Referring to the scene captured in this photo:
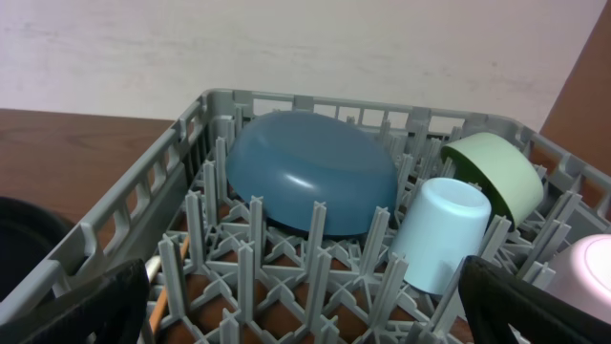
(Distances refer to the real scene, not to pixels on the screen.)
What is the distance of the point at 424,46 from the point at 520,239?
346 mm

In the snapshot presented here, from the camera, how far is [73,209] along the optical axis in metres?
0.358

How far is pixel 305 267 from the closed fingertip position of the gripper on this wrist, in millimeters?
207

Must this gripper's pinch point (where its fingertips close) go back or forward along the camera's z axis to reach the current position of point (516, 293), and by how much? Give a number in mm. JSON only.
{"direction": "back", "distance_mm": 21}

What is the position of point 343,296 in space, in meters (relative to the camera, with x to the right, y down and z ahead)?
(0.036, 0.112, 0.274)

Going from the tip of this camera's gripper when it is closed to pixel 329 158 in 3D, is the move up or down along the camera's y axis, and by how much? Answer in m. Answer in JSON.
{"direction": "up", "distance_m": 0.047}

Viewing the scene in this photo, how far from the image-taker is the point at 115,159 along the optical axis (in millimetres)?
457

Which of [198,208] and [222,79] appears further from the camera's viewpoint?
[222,79]

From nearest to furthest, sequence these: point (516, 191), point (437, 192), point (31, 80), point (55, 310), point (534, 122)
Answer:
point (55, 310)
point (437, 192)
point (516, 191)
point (31, 80)
point (534, 122)

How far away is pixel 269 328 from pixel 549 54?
2.128 ft

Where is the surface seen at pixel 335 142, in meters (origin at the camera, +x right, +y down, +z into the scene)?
(0.035, -0.030, 0.335)

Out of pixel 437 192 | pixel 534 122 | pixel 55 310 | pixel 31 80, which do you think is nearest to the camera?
pixel 55 310

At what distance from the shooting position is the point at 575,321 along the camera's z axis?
6.1 centimetres

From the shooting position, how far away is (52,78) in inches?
21.11

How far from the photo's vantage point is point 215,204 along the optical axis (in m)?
0.335

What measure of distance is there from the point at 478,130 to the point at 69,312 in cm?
55.1

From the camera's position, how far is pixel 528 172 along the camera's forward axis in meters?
0.299

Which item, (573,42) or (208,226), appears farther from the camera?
(573,42)

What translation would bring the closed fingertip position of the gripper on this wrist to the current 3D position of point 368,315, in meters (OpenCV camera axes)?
(0.054, 0.082, 0.155)

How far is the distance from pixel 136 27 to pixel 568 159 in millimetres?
646

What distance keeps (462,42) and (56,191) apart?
651 mm

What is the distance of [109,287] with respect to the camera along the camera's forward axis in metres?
0.072

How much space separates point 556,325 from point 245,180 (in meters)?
0.260

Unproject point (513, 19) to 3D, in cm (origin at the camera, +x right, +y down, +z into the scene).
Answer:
(35.7, -25.6, 52.0)

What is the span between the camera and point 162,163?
1.058ft

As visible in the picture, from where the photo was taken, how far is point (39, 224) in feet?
1.044

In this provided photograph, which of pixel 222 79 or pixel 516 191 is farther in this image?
pixel 222 79
